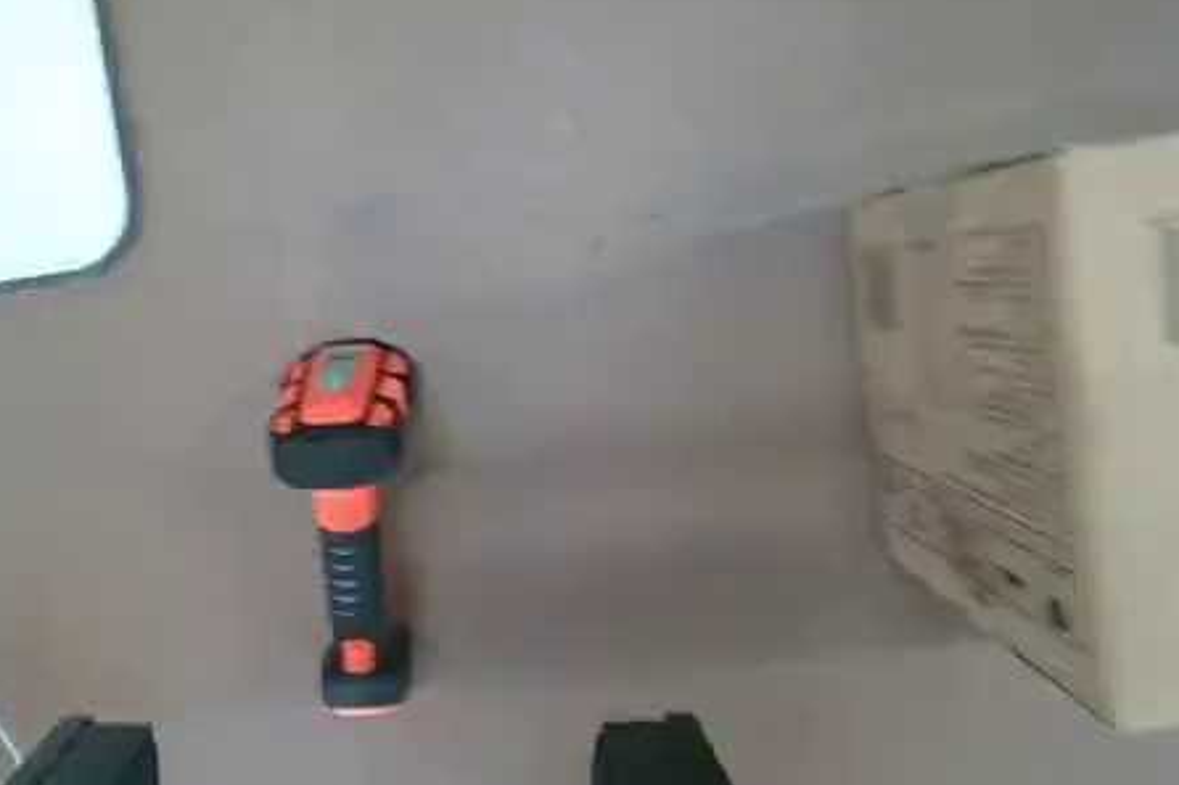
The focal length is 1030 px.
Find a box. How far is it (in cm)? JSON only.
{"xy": [1101, 429], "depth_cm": 33.9}
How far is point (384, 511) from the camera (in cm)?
59.9
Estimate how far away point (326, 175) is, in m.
0.575
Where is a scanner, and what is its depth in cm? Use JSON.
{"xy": [342, 514], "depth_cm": 51.8}
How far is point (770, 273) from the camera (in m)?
0.564
